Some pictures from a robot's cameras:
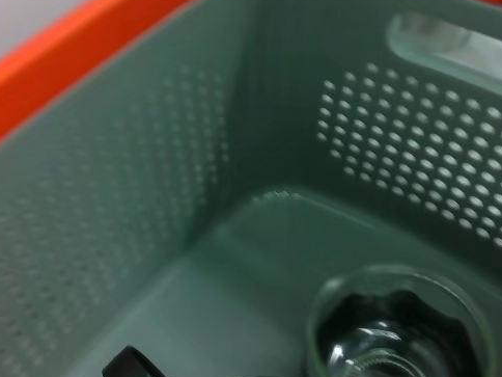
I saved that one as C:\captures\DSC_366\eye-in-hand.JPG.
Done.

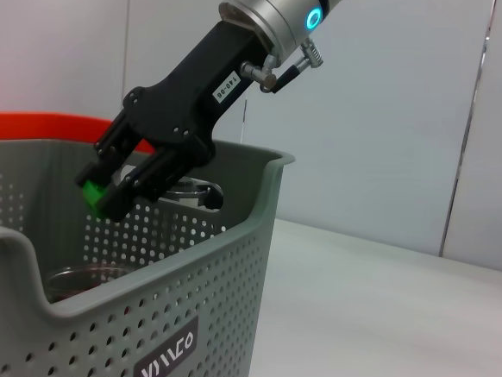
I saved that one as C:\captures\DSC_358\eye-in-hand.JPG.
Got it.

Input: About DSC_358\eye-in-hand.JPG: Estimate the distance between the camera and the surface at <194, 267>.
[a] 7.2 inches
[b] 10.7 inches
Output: [b]
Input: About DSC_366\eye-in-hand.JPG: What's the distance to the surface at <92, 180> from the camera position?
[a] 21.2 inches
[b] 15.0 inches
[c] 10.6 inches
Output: [c]
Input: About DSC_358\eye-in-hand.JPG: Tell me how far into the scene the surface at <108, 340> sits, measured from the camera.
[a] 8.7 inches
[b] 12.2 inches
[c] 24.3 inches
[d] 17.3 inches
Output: [a]
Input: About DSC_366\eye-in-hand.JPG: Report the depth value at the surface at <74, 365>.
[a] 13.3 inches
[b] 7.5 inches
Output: [a]
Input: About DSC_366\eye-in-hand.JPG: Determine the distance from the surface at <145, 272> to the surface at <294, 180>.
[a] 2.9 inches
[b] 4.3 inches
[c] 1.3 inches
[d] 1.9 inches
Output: [b]
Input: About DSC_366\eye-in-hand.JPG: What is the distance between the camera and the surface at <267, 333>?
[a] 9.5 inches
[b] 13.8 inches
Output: [b]
